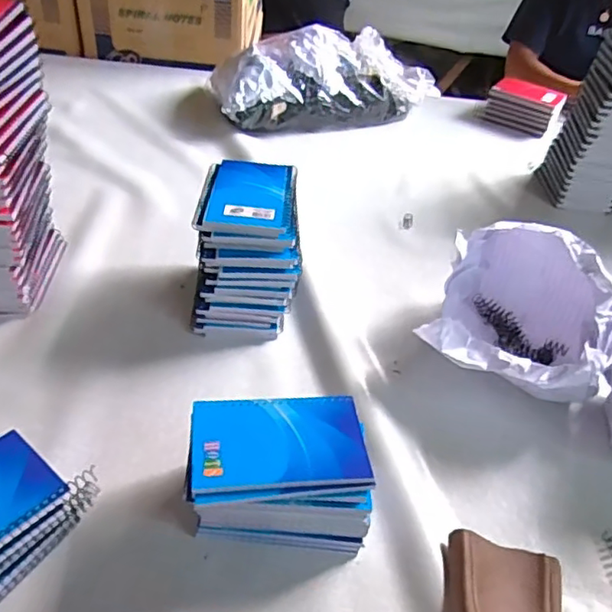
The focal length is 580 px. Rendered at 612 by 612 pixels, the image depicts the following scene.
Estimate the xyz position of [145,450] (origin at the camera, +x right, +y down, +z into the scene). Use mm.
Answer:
(-144, 130, 518)

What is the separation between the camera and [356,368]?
0.610m

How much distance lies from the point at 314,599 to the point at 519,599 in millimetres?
153

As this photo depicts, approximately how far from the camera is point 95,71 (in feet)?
4.030

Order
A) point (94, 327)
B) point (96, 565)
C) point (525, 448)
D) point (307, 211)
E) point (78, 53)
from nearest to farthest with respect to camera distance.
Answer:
1. point (96, 565)
2. point (525, 448)
3. point (94, 327)
4. point (307, 211)
5. point (78, 53)

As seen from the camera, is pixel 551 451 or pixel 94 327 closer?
pixel 551 451

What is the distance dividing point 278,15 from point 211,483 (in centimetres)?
241.4

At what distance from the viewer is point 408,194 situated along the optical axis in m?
0.930

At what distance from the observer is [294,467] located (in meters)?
0.417

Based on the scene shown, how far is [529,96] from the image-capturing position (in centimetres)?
118.6

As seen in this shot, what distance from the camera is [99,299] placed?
2.188ft

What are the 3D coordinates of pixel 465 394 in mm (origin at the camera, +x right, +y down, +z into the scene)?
(171, 95, 617)

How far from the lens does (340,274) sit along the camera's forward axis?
2.360 feet

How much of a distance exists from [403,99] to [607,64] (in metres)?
0.385

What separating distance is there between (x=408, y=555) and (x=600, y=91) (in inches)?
29.68

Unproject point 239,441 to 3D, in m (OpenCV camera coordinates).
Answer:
(-0.050, 0.101, 0.430)

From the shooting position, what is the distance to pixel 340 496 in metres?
0.419

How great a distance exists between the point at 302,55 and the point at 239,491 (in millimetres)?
875

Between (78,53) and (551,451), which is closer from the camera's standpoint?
(551,451)

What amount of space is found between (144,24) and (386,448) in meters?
1.077

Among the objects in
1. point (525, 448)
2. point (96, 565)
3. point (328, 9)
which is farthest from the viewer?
point (328, 9)

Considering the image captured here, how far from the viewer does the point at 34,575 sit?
0.423 m

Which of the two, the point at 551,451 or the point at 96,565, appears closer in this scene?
the point at 96,565
